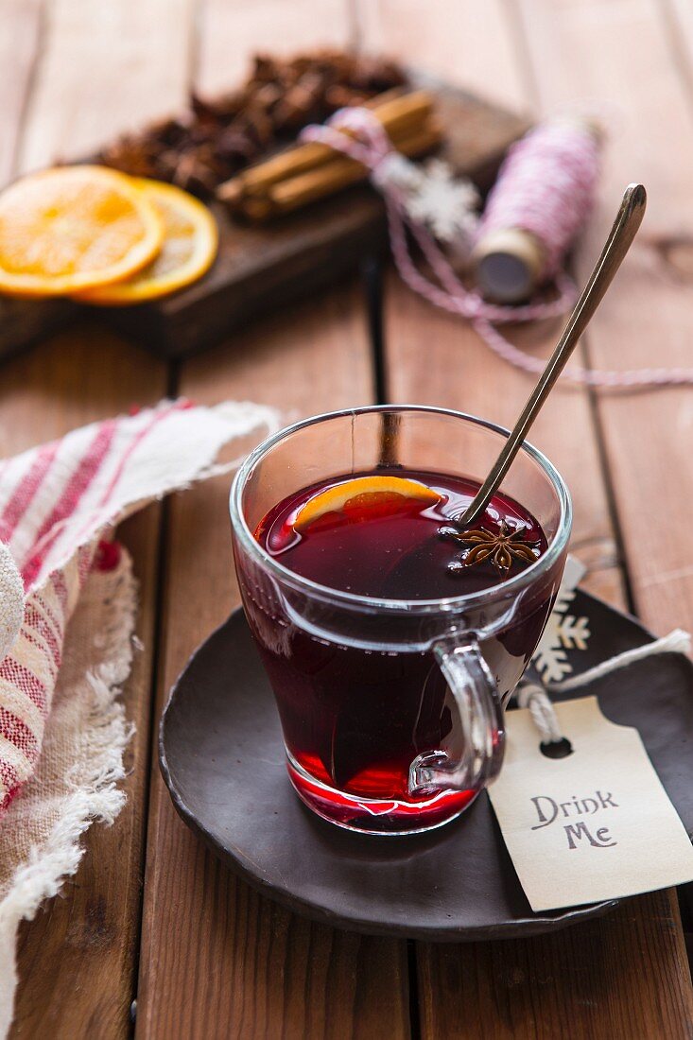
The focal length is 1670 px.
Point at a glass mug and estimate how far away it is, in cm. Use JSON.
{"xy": [392, 655], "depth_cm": 40.2}
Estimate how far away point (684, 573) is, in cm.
50.7
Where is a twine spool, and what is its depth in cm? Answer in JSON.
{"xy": [536, 209], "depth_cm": 61.3}
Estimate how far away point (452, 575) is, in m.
0.421
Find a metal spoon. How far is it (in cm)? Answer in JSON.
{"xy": [567, 340], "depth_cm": 40.4}
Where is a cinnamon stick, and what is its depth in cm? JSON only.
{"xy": [319, 153], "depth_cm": 63.0}
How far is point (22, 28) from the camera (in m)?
0.784
